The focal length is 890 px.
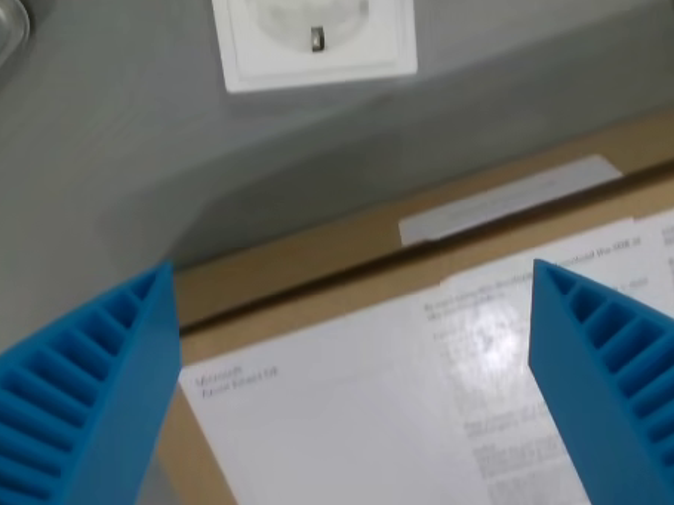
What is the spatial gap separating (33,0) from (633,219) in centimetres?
21.8

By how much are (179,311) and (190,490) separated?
6.7 cm

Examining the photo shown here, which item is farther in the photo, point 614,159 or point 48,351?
point 614,159

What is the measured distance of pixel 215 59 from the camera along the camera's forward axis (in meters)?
0.329

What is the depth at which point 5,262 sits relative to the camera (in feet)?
1.180

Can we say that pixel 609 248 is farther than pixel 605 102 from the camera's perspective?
No

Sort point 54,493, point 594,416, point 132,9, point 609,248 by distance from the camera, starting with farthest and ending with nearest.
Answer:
point 132,9 → point 609,248 → point 594,416 → point 54,493

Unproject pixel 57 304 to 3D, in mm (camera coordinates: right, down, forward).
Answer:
(-114, 21, 367)

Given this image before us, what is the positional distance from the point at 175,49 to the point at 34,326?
0.428ft

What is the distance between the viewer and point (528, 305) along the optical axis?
29.9 centimetres

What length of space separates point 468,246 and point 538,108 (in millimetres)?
76

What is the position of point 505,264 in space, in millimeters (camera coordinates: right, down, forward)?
(55, 4, 293)

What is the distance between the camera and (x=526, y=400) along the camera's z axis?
31.2cm

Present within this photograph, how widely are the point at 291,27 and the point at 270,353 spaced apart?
0.108 m

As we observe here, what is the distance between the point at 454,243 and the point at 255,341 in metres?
0.075

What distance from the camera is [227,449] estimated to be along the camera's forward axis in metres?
0.320

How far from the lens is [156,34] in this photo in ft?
1.067

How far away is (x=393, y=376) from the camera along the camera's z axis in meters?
0.309

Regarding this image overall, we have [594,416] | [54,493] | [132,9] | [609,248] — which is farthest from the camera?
[132,9]

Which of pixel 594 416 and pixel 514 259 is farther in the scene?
pixel 514 259

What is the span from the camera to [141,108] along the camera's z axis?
336 mm

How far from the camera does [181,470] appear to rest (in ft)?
1.060

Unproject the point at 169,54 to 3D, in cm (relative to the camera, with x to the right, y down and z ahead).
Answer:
(-6.0, -7.2, 32.8)
